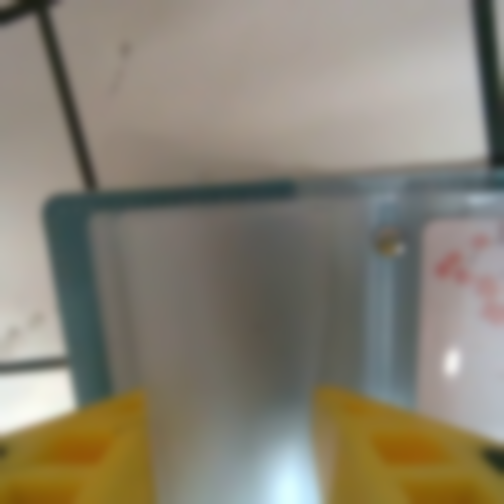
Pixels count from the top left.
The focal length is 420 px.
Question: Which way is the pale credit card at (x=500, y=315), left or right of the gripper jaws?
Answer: Easy: right.

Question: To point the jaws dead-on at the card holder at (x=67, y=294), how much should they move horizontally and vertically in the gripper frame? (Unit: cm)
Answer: 4.7 centimetres left and 1.2 centimetres up, then it's aligned.

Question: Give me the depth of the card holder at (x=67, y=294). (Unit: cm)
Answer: 11.3 centimetres or so.

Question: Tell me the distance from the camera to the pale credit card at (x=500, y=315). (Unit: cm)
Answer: Roughly 9.5 centimetres from the viewpoint.

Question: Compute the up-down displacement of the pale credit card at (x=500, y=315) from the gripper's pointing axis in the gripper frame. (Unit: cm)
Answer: 1.8 centimetres up in the tool frame.

